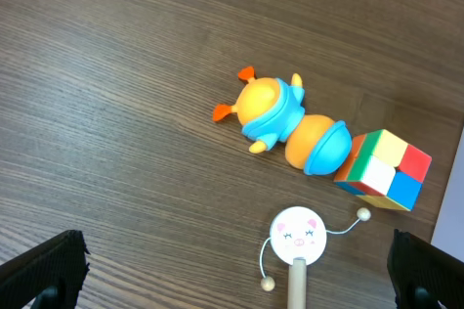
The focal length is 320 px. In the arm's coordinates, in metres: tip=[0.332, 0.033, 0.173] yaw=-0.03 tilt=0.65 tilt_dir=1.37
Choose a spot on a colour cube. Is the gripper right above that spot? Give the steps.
Colour cube: pixel (380, 175)
Going straight down, the gripper lands at: (209, 210)
Error right in the picture ~ 0.133 m
Error up in the picture ~ 0.030 m
Picture right, in the arm's axes = (cos(yaw), sin(yaw)) = (cos(-0.03), sin(-0.03)) = (1.000, -0.030)
Picture up, in the arm's axes = (-sin(yaw), cos(yaw)) = (0.030, 1.000)
Move = error right * picture right + error up * picture up = 0.133 * (1.000, -0.030) + 0.030 * (0.030, 1.000) = (0.134, 0.026) m
Goal = tip + move = (0.332, 0.033) + (0.134, 0.026) = (0.466, 0.059) m
Distance to move = sqrt(0.134**2 + 0.026**2) = 0.136 m
Lined up (within 0.02 m)? 0.136 >= 0.02, so no
